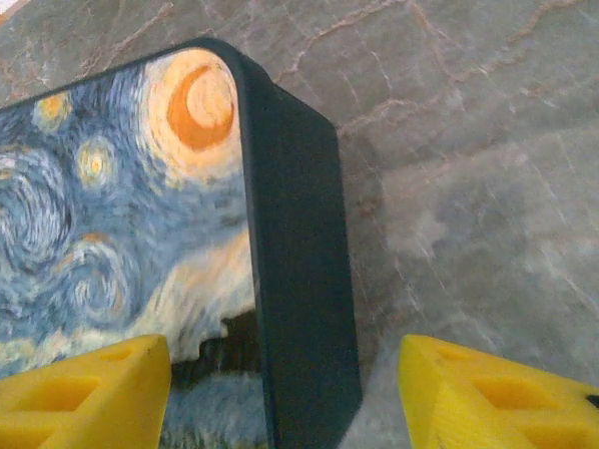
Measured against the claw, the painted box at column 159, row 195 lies left.
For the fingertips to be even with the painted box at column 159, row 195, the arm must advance 1.9 cm.
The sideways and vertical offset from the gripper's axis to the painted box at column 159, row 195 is 3.1 cm left and 3.2 cm up.
